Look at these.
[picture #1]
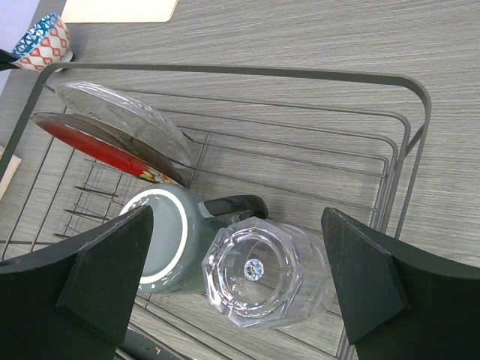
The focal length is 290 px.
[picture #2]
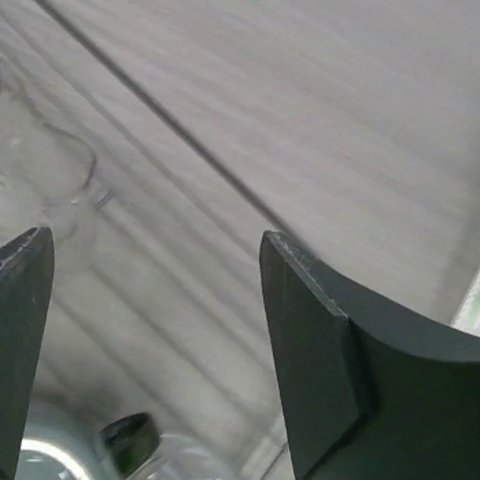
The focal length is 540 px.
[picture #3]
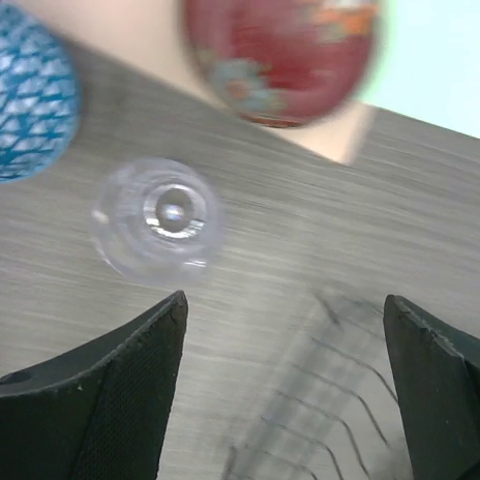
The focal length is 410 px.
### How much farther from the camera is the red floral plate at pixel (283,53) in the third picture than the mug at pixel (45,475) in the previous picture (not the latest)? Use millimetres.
101 mm

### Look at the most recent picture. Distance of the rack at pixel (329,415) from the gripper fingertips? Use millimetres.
301 mm

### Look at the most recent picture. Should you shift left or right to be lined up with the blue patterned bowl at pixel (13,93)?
left

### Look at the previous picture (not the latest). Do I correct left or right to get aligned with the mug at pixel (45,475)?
left

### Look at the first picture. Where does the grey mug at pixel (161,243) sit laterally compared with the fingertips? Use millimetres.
54 mm left

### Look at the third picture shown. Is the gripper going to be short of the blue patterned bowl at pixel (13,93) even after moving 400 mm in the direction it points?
no

